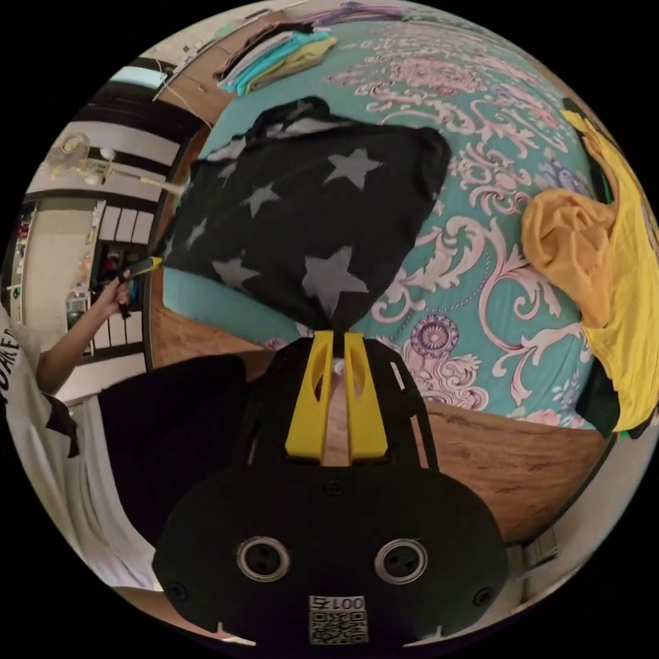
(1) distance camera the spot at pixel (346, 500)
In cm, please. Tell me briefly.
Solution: Roughly 4.1 cm from the viewpoint.
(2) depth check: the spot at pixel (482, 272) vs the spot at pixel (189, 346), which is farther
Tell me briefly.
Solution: The spot at pixel (189, 346) is deeper.
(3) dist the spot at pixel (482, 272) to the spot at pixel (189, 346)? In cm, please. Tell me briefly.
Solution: Looks like 197.6 cm.
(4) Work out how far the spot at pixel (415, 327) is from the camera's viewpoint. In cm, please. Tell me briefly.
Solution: Its depth is about 21.2 cm.
